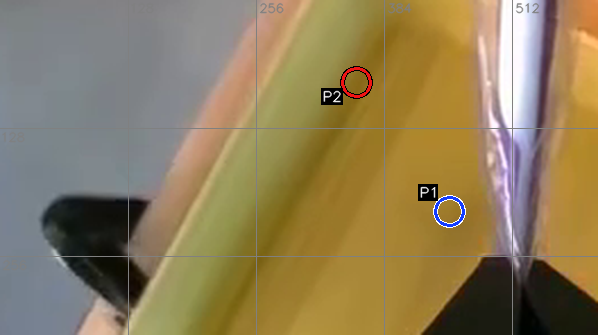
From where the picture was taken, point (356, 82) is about 301mm away.
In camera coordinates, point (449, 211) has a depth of 289mm.
